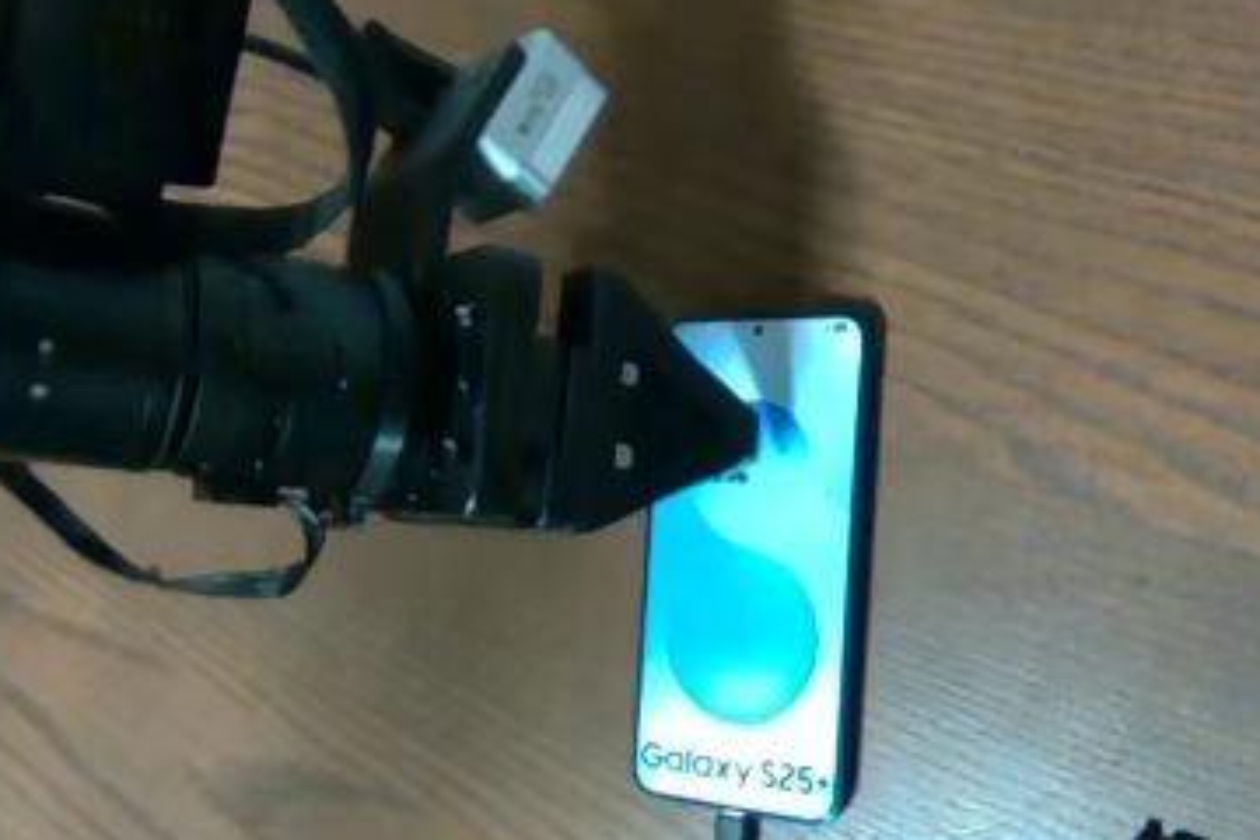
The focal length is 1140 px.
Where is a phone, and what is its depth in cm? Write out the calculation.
Location: (761, 537)
Endpoints: (742, 809), (773, 320)
Span in pixels = √((773 - 742)² + (809 - 320)²) = 490 px
Physical span ≈ 15.4 cm
Depth = focal length · physical span / span in pixels = 1140 · 15.4 / 490 = 35.8 cm
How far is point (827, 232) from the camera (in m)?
0.361
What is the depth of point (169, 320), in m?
0.235
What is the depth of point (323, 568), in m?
0.448
